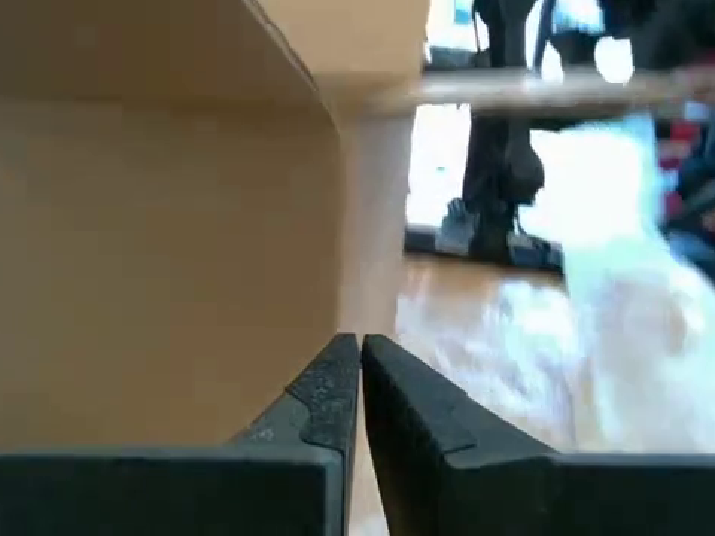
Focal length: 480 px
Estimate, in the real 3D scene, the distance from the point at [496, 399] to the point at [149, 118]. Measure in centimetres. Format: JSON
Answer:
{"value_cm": 36.1}
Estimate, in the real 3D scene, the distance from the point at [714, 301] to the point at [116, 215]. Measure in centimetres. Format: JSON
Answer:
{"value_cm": 66.8}
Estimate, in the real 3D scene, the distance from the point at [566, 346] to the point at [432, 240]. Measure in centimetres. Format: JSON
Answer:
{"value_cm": 26.3}
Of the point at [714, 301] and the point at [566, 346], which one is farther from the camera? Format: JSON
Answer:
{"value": "point at [714, 301]"}
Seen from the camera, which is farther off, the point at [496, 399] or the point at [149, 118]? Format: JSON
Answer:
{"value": "point at [496, 399]"}
